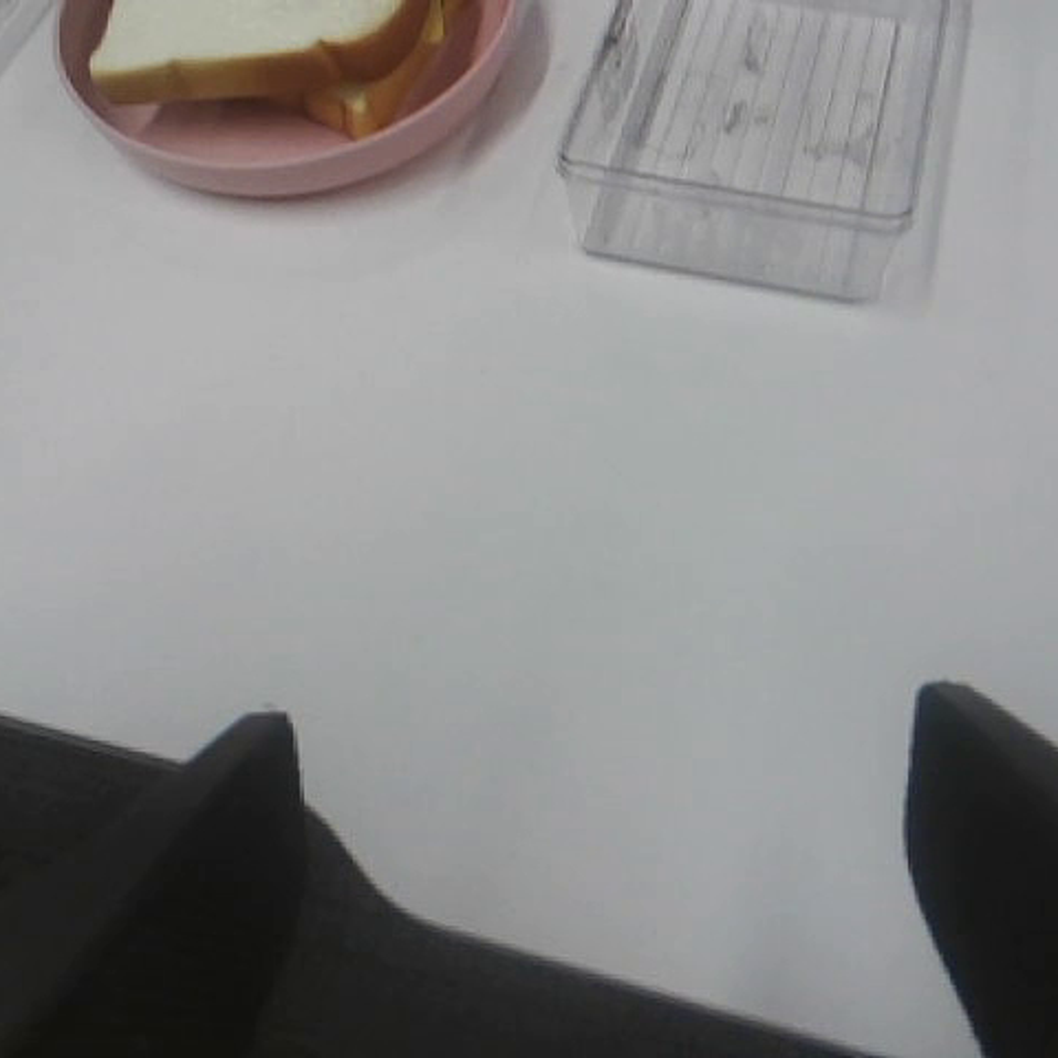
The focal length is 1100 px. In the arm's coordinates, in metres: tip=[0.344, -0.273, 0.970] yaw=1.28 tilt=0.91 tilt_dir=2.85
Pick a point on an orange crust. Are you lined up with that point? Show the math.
Orange crust: at (369, 56)
Going straight down, the gripper lands at: (561, 1013)
Error right in the picture ≈ -0.081 m
Error up in the picture ≈ 0.344 m
Picture right, in the arm's axes = (cos(yaw), sin(yaw)) = (cos(1.28), sin(1.28)) = (0.287, 0.958)
Picture up, in the arm's axes = (-sin(yaw), cos(yaw)) = (-0.958, 0.287)
Move = error right × picture right + error up × picture up = -0.081 × (0.287, 0.958) + 0.344 × (-0.958, 0.287) = (-0.353, 0.021) m
Target = tip + move = (0.344, -0.273) + (-0.353, 0.021) = (-0.009, -0.252) m
Length of the move = √((-0.353)² + 0.021²) = 0.354 m
Lined up (within 0.02 m)? 0.354 ≥ 0.02, so no
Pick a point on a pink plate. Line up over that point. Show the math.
Pink plate: at (256, 148)
Going straight down, the gripper lands at: (561, 1013)
Error right in the picture ≈ -0.133 m
Error up in the picture ≈ 0.338 m
Picture right, in the arm's axes = (cos(yaw), sin(yaw)) = (cos(1.28), sin(1.28)) = (0.287, 0.958)
Picture up, in the arm's axes = (-sin(yaw), cos(yaw)) = (-0.958, 0.287)
Move = error right × picture right + error up × picture up = -0.133 × (0.287, 0.958) + 0.338 × (-0.958, 0.287) = (-0.362, -0.030) m
Target = tip + move = (0.344, -0.273) + (-0.362, -0.030) = (-0.018, -0.303) m
Length of the move = √((-0.362)² + (-0.030)²) = 0.363 m
Already lined up (within 0.02 m)? 0.363 ≥ 0.02, so no
